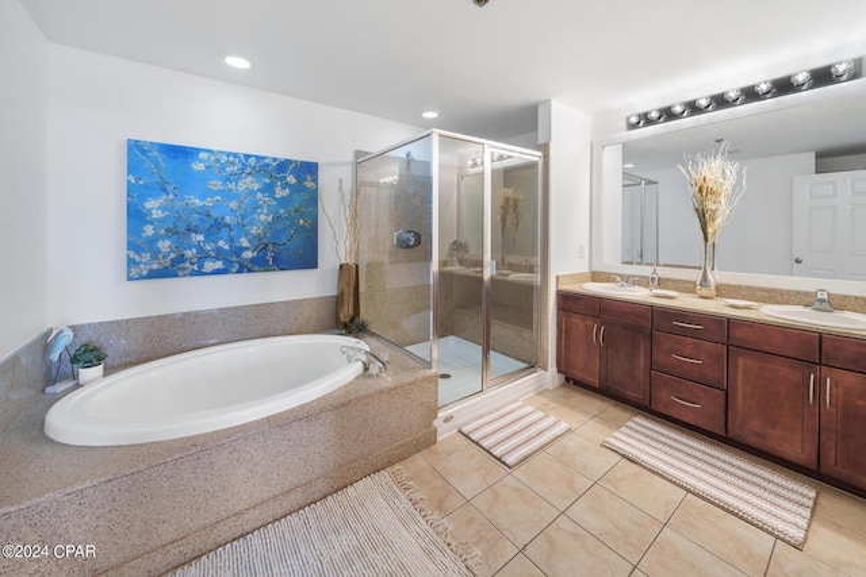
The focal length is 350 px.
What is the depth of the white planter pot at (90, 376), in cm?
187.2
